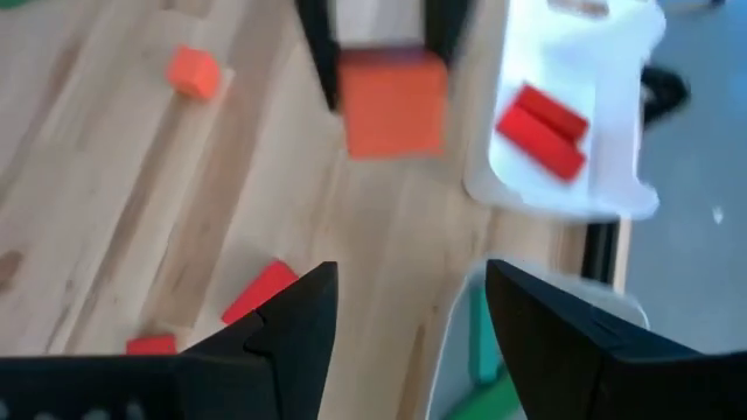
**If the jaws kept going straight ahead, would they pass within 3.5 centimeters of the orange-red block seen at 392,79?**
no

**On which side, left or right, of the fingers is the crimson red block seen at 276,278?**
left

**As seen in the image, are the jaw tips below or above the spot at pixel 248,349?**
above

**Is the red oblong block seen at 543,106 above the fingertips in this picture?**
yes

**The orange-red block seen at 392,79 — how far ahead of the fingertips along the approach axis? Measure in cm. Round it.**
approx. 3 centimeters

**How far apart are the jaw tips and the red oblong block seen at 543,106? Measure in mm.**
approx. 324 millimeters

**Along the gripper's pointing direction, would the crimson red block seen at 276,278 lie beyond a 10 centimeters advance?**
yes

